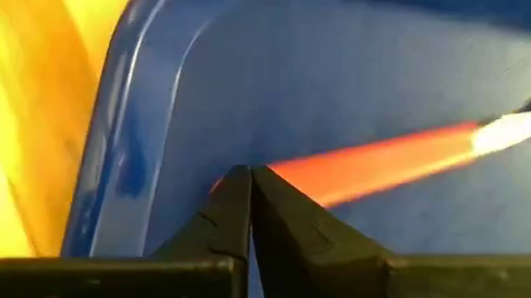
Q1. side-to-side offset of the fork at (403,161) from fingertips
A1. right by 57 millimeters

